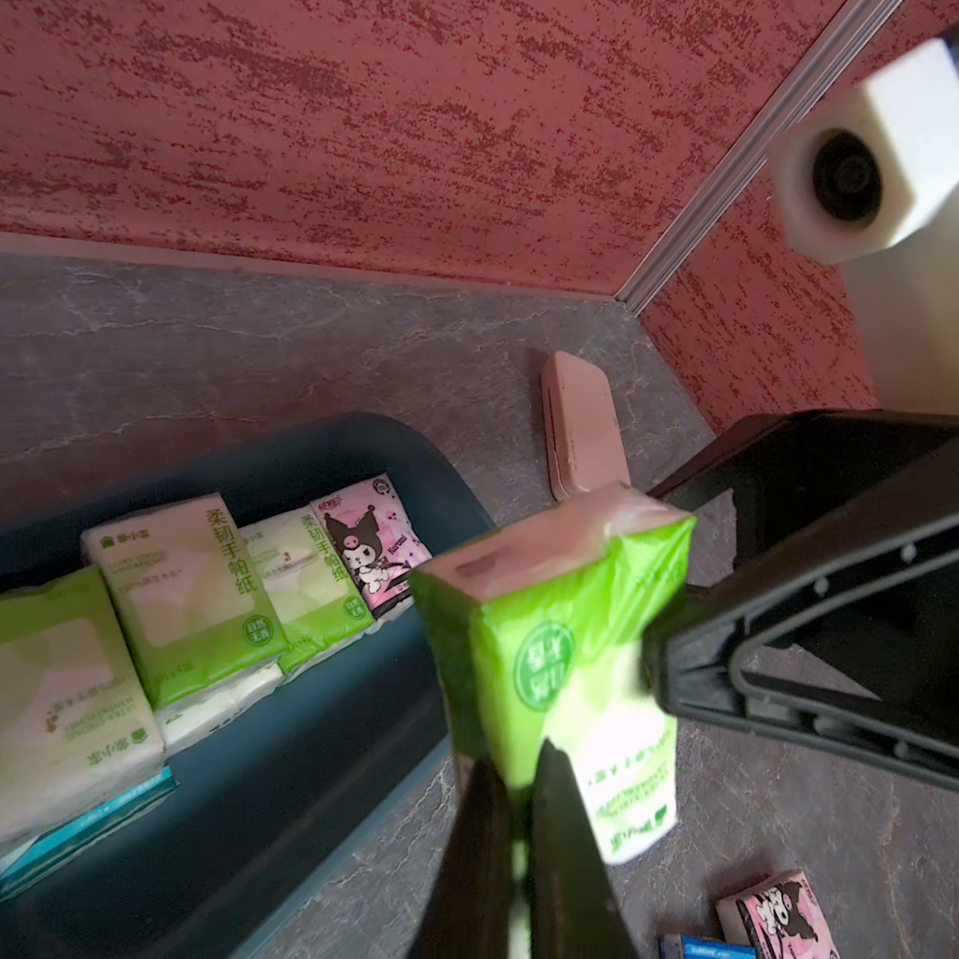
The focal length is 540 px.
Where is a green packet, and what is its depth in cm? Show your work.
Pixel: (37, 716)
Edge pixels: (0, 596), (65, 821)
Size in pixels = sqrt((65 - 0)^2 + (821 - 596)^2) = 234 px
True size: about 7.3 cm
Distance = focal length * true size / size in pixels = 540 * 7.3 / 234 = 16.8 cm
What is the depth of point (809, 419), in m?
0.156
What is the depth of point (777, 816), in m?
0.408
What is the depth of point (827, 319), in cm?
64.7
